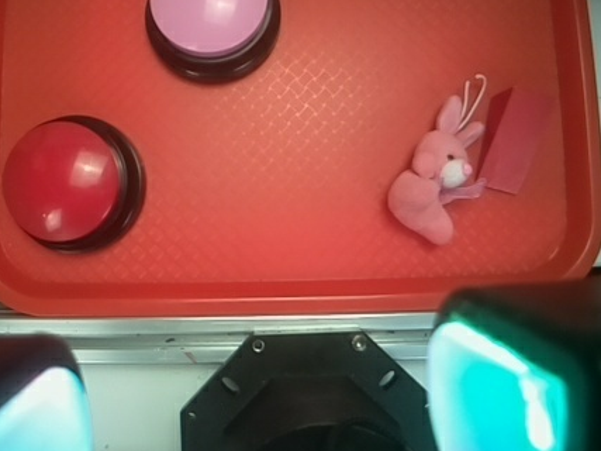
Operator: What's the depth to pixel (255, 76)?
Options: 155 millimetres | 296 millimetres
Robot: 296 millimetres
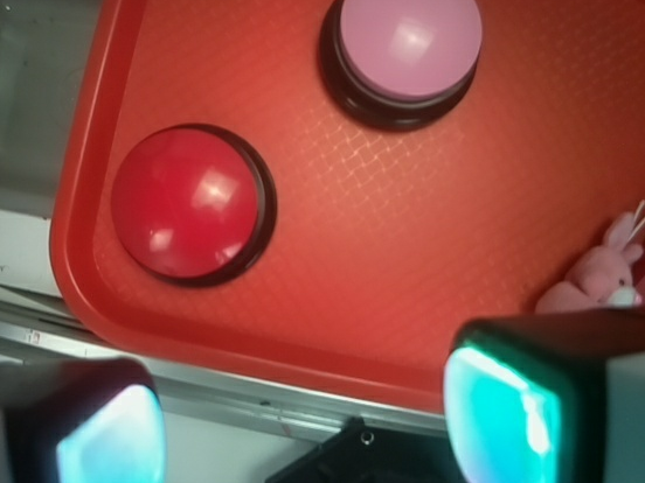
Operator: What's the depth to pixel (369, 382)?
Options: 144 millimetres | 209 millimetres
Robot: 209 millimetres
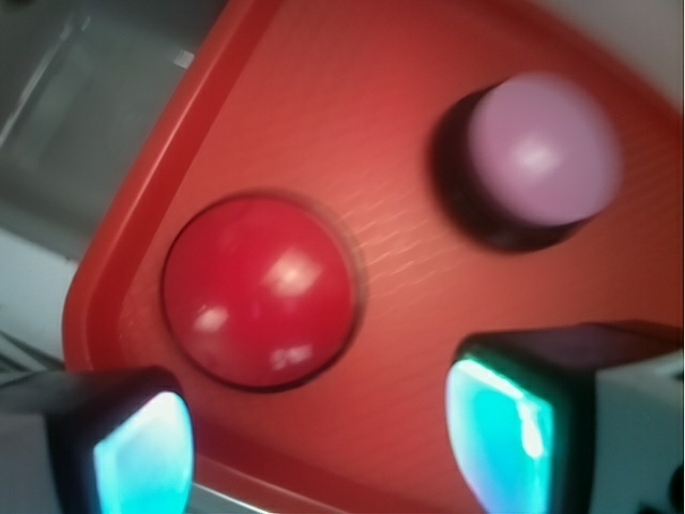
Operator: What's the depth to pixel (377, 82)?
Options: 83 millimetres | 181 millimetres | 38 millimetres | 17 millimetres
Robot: 181 millimetres
